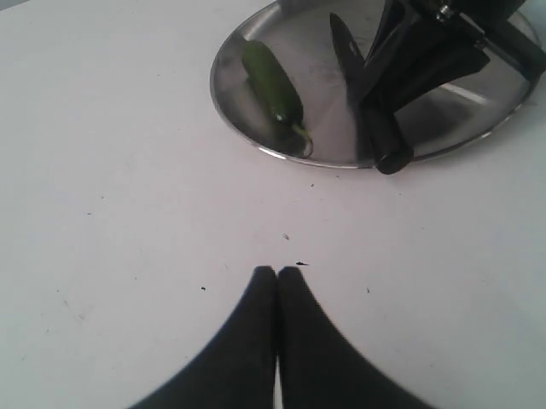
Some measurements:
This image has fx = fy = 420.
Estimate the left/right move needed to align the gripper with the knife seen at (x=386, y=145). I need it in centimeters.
7.0 cm to the right

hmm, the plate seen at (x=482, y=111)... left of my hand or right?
Right

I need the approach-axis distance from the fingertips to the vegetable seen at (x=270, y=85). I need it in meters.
Approximately 0.235 m

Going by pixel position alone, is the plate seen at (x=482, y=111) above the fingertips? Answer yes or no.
Yes

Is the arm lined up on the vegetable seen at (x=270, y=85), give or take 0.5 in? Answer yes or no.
No

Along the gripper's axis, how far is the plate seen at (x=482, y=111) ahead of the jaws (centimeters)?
Approximately 20.2 cm

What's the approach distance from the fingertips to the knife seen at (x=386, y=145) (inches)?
Approximately 6.2 in

